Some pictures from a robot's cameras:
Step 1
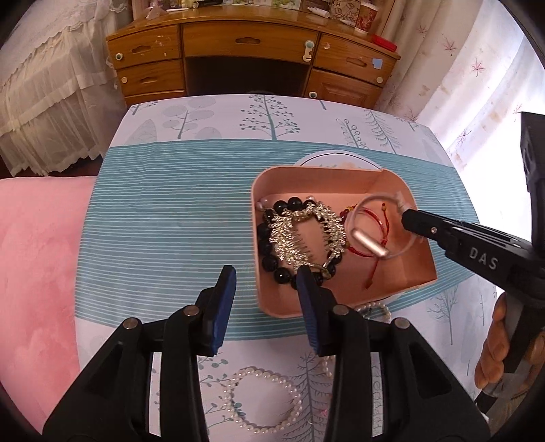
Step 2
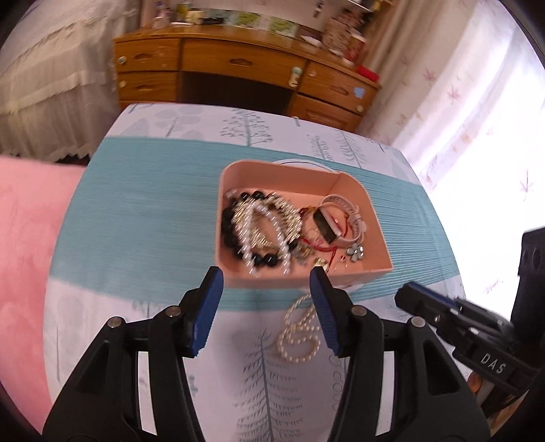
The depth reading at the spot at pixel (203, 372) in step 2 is 5 inches.
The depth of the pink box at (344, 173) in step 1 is 8 inches.
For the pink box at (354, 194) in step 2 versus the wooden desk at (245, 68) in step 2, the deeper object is the wooden desk.
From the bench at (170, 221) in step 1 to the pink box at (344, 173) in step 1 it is 7 inches.
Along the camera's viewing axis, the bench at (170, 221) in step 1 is 8 inches out.
